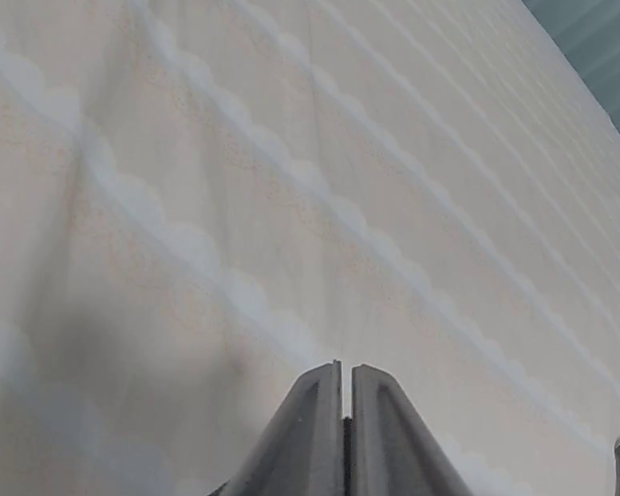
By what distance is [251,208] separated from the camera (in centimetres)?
19.5

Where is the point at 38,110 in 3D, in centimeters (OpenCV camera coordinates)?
(-11.4, -5.2, 14.9)

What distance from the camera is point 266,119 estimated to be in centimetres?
21.9

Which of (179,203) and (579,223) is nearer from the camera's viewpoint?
(179,203)

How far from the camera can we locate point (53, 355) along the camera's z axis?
130 millimetres

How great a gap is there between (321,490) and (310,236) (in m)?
0.15

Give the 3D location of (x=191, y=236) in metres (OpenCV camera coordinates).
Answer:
(-0.050, -0.004, 0.173)

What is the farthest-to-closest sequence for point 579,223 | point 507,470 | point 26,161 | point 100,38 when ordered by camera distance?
point 579,223, point 507,470, point 100,38, point 26,161

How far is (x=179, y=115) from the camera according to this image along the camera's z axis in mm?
188

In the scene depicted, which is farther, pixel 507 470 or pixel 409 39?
pixel 409 39

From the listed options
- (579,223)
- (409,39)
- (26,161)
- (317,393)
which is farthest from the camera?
(579,223)

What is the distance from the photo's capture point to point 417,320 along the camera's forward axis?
9.24 inches

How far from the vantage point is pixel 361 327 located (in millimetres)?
210

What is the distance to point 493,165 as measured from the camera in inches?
14.28

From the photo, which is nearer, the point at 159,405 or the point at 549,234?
the point at 159,405

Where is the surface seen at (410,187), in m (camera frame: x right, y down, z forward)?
(0.068, -0.040, 0.272)

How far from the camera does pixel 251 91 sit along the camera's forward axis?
0.723 ft

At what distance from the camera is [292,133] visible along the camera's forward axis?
0.23 metres

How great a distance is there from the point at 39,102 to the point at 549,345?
377 millimetres

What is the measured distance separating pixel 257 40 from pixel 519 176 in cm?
29.7

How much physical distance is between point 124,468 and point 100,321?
5.1 cm

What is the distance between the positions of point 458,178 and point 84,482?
30.1cm

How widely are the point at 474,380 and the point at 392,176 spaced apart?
0.461 feet
